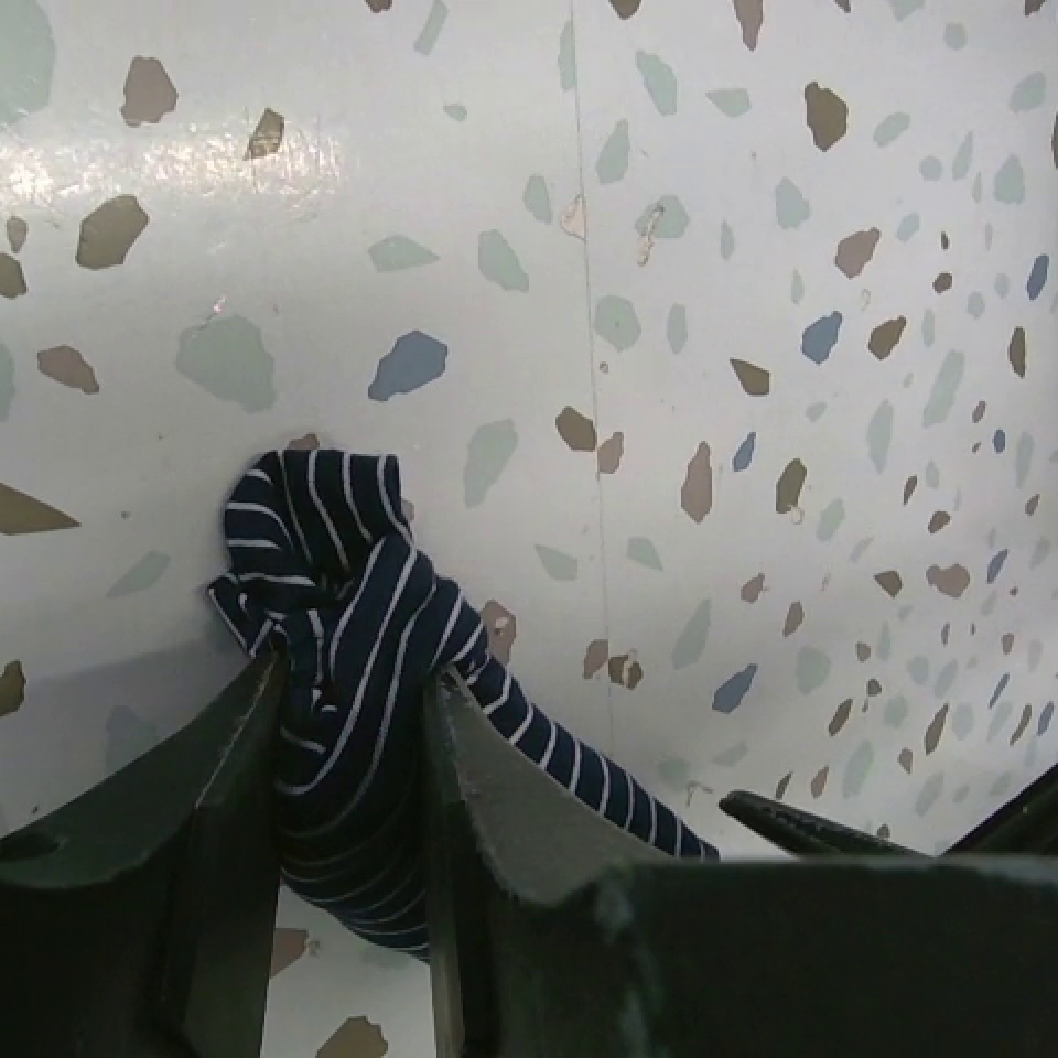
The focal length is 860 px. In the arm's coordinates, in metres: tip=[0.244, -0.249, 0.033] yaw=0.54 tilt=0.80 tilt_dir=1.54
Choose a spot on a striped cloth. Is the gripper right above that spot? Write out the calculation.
Striped cloth: pixel (331, 585)
Where the gripper would land: (354, 677)
Error right in the picture: about 0.001 m
Error up in the picture: about 0.013 m
Picture right, in the arm's axes = (cos(yaw), sin(yaw)) = (cos(0.54), sin(0.54)) = (0.858, 0.514)
Picture up, in the arm's axes = (-sin(yaw), cos(yaw)) = (-0.514, 0.858)
Move = error right * picture right + error up * picture up = 0.001 * (0.858, 0.514) + 0.013 * (-0.514, 0.858) = (-0.006, 0.012) m
Goal = tip + move = (0.244, -0.249) + (-0.006, 0.012) = (0.238, -0.237) m
Length of the move = sqrt((-0.006)^2 + 0.012^2) = 0.013 m
Lined up (within 0.02 m)? 0.013 < 0.02, so yes
